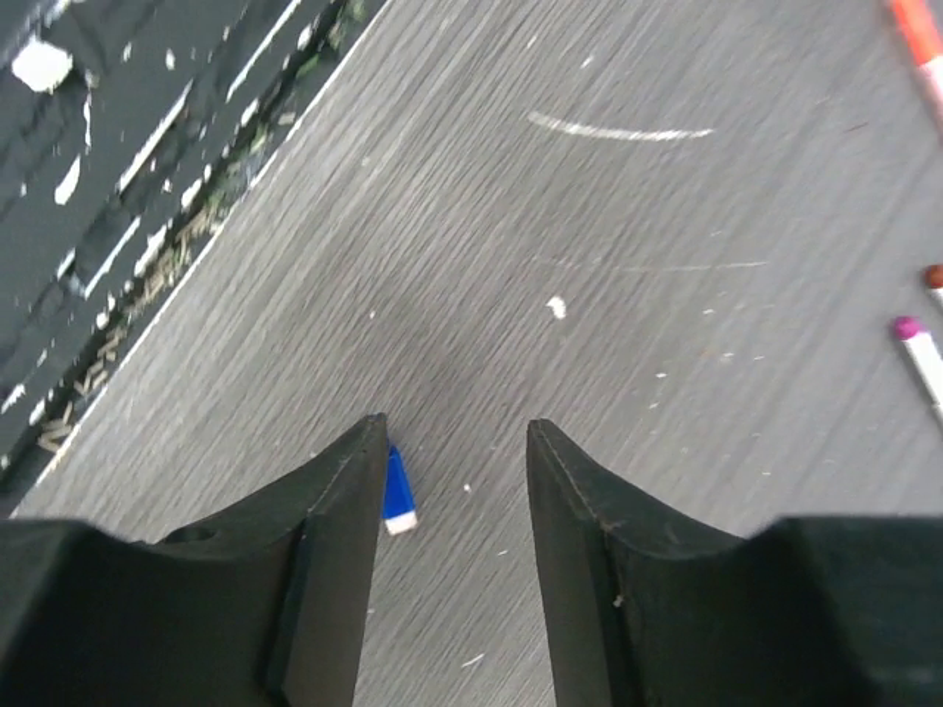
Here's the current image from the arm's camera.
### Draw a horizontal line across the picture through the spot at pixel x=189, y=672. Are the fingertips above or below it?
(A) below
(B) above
B

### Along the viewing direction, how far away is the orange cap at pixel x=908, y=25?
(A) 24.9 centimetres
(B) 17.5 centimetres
A

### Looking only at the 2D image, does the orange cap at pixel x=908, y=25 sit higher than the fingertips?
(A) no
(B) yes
B

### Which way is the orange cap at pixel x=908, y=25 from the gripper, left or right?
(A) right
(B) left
A

